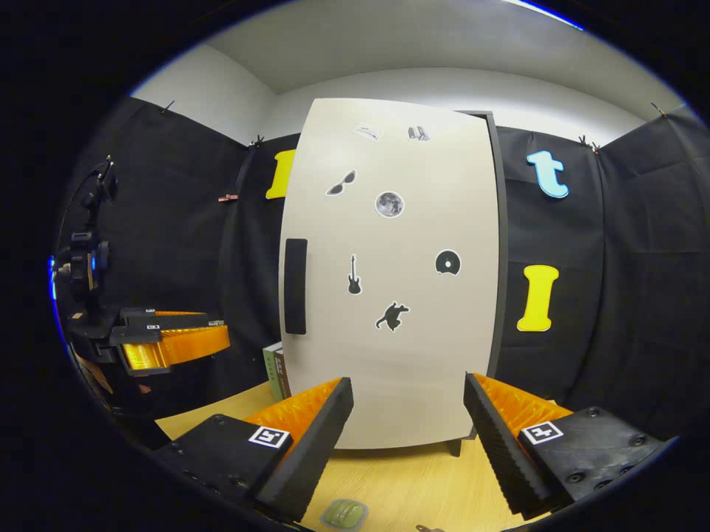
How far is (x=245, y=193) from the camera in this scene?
1.00 m

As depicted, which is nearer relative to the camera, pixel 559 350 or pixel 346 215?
pixel 346 215

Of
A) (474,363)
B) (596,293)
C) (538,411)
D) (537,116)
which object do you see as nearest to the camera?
(538,411)

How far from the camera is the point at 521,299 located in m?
0.68

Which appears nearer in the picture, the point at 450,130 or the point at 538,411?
the point at 538,411

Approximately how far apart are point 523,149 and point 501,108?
33.0cm

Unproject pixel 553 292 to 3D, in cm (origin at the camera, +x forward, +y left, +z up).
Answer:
(64.5, -73.3, -11.4)

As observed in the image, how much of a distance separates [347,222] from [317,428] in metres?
0.30

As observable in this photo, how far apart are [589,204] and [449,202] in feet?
2.91

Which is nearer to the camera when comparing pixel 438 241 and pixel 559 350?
pixel 438 241

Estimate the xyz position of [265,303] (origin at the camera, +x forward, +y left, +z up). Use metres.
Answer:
(0.924, 0.380, -0.170)

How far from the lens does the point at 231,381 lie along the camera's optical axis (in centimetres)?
90.6

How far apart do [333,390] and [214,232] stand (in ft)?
3.46

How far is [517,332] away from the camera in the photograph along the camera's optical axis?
0.68 meters

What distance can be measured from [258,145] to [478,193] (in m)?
1.17

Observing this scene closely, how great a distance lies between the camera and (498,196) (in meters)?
0.35

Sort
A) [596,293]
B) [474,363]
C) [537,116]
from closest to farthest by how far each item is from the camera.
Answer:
[474,363], [596,293], [537,116]

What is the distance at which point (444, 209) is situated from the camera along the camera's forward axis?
347 mm

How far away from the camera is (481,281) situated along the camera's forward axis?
0.34 metres

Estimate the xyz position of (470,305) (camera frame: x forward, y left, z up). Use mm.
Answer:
(343, -186, -74)

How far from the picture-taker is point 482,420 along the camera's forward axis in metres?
0.08

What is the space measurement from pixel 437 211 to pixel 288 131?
1.14 meters

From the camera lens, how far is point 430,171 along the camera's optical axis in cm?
34.9
